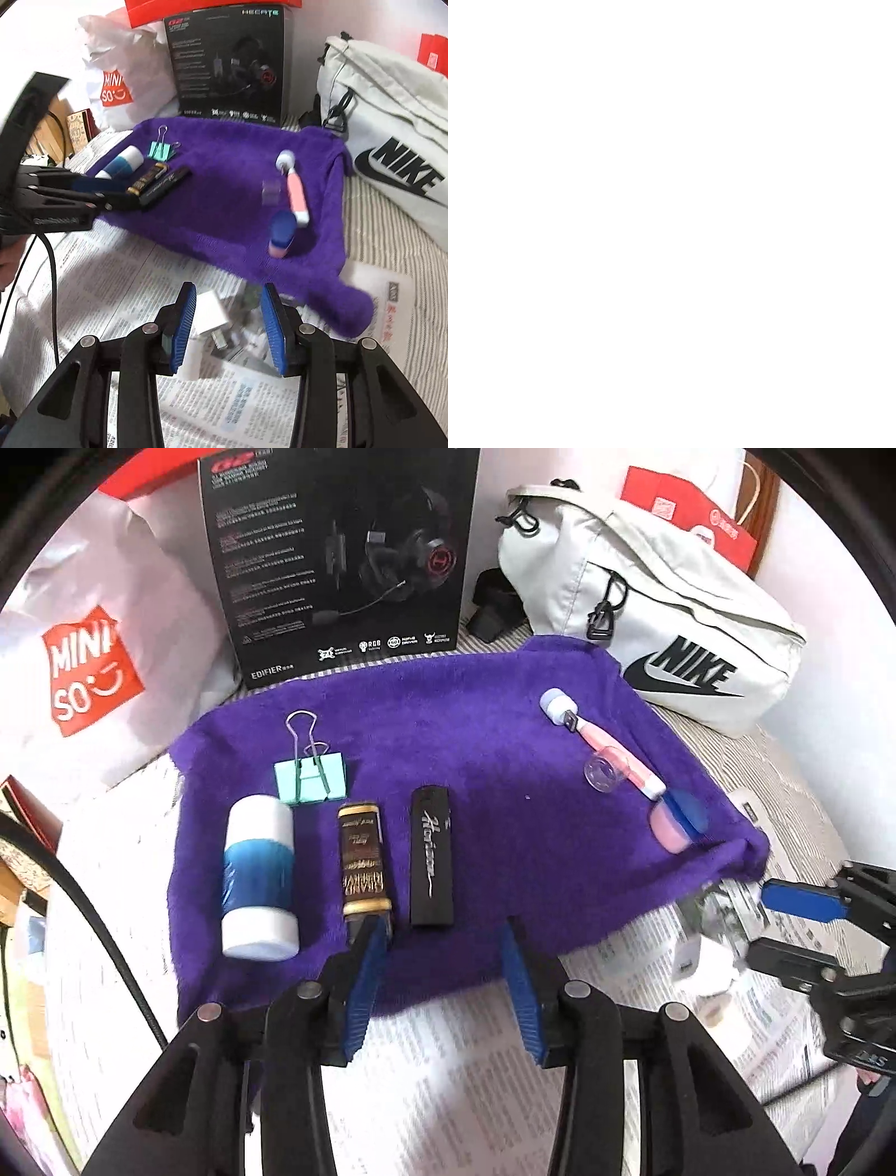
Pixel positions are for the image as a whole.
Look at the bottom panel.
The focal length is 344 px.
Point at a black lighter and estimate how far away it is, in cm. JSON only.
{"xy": [430, 855], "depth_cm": 16.9}
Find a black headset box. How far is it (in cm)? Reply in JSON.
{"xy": [341, 560], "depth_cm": 19.6}
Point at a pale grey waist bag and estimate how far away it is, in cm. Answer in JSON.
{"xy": [672, 617], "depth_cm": 20.6}
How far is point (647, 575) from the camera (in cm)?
19.9
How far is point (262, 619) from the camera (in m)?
0.212
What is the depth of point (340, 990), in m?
0.078
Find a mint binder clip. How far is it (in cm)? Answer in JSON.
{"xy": [311, 779], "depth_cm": 18.9}
